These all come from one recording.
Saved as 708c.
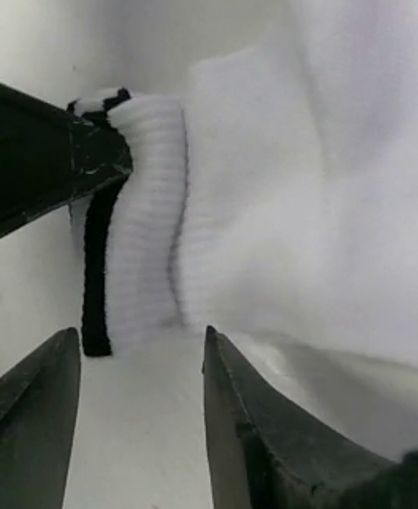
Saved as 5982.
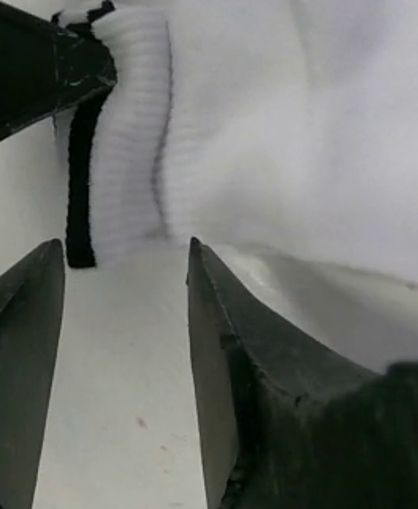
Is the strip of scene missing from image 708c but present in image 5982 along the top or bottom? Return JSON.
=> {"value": "bottom"}
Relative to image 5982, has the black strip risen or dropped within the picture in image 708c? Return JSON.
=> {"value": "dropped"}
